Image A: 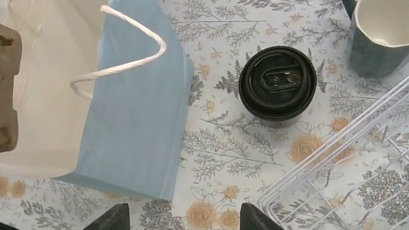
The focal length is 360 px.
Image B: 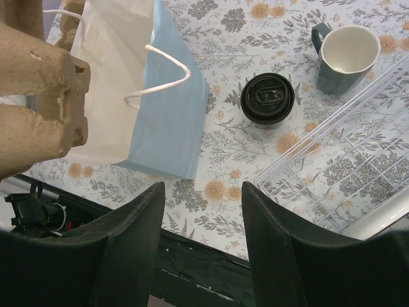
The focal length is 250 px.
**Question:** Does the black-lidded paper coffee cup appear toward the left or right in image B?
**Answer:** right

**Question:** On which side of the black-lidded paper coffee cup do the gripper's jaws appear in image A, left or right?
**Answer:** left

